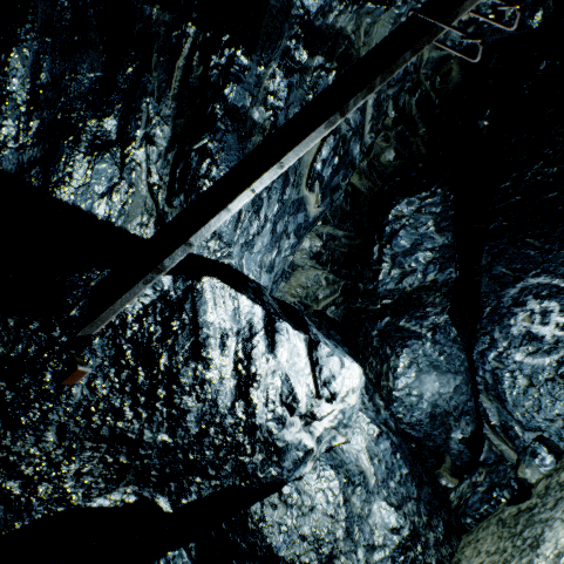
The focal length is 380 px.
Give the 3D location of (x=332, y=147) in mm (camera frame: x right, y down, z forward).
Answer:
(756, -1980, 5800)

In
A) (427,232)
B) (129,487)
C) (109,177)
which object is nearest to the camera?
(129,487)

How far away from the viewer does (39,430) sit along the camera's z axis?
6.86 ft

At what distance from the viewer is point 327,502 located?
6.19 m

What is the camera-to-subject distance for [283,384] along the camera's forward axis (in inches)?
160

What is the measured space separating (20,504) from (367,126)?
21.3 feet

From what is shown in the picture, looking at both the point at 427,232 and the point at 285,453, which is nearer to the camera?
the point at 285,453

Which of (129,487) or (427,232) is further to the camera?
(427,232)

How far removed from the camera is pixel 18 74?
104 inches

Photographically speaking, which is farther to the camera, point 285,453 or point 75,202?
point 285,453

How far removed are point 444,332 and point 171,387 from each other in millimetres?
6960

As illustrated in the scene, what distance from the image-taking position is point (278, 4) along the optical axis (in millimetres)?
3929

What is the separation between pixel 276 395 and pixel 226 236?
197cm

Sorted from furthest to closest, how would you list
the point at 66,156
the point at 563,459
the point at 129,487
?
the point at 563,459, the point at 66,156, the point at 129,487

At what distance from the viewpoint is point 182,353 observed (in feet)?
9.59

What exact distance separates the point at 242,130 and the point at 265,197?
0.94m

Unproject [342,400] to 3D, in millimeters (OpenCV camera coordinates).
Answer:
(856, 1672, 5114)

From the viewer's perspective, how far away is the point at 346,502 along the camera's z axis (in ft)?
20.8

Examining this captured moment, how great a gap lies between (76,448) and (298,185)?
14.7 ft

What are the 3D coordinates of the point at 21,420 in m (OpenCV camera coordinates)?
(-1.43, 0.77, 2.01)

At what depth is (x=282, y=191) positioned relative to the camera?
518cm

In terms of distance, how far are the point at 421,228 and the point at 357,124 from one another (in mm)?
3653

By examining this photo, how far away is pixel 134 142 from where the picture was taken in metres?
3.37
